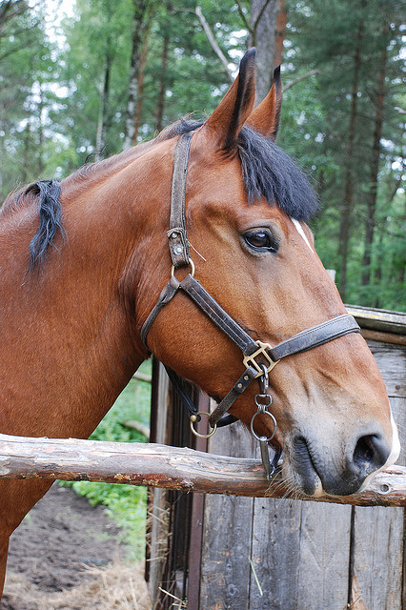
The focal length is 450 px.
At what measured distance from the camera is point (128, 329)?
6.53 ft

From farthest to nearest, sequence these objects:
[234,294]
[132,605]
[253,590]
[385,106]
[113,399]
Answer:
[385,106] > [132,605] > [253,590] > [113,399] > [234,294]

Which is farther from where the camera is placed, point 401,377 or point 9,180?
point 9,180

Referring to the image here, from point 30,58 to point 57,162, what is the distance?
24.2ft

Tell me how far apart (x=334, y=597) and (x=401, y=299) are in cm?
741

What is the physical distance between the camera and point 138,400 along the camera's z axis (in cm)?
1015

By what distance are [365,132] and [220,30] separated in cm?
668

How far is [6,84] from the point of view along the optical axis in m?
21.3

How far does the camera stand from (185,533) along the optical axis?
354 cm

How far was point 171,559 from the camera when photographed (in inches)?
143

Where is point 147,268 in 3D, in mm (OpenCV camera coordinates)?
(-230, -151, 1867)

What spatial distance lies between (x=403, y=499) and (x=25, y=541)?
508cm

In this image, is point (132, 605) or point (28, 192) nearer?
point (28, 192)

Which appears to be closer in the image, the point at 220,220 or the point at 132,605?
the point at 220,220

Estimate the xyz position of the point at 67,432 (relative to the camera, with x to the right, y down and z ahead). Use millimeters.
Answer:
(-583, 546, 1944)

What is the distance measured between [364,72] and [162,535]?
15.7 meters

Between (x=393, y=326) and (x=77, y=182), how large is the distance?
6.19 feet

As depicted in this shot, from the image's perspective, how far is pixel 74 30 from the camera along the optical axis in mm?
22281

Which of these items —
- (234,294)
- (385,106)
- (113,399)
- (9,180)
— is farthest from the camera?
(9,180)

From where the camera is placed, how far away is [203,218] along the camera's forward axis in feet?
5.85

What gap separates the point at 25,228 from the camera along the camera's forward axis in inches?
81.8

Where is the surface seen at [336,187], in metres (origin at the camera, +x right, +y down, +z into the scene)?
(5.23, -4.60, 17.70)

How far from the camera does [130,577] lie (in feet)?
15.0
